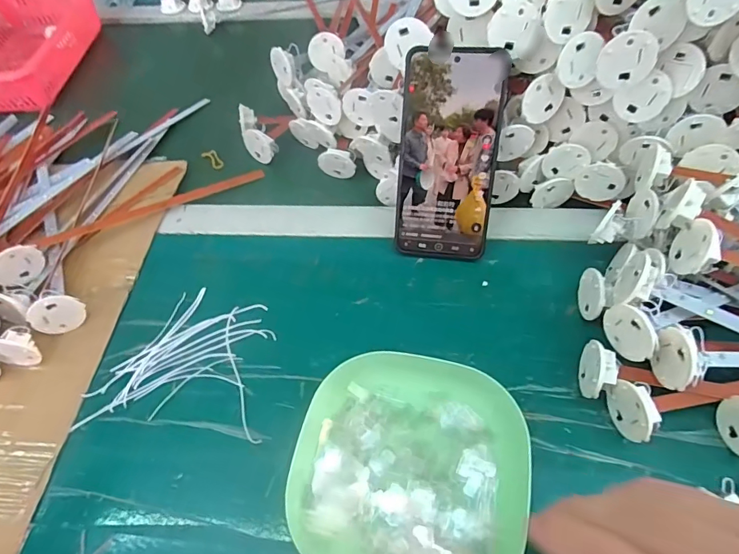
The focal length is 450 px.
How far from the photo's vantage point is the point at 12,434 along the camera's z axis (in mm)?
333

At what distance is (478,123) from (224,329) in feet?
0.857

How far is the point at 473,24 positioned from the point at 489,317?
23.2 centimetres

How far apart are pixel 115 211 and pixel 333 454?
332mm

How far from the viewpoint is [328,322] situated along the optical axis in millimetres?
368

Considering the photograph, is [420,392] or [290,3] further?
[290,3]

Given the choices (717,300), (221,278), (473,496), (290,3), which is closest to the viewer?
(473,496)

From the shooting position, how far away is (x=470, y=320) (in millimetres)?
362

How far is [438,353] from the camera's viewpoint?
34.8 centimetres

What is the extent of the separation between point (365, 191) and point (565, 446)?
28.6 centimetres

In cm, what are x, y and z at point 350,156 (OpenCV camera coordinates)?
(-1.9, -12.5, 46.8)

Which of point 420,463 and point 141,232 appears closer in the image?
point 420,463

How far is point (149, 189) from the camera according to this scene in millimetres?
472

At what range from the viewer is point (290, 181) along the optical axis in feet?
1.546

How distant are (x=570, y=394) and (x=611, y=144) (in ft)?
0.710

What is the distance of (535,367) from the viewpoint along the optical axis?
33.8cm

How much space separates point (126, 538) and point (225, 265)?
215mm

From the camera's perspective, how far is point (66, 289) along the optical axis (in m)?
0.393

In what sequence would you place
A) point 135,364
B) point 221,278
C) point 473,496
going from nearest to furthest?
point 473,496, point 135,364, point 221,278

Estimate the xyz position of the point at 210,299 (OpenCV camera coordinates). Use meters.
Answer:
(-0.136, 0.019, 0.387)

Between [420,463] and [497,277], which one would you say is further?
[497,277]

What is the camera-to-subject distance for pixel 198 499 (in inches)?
12.03

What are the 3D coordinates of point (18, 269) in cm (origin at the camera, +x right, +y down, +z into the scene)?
(-29.5, -0.6, 38.0)
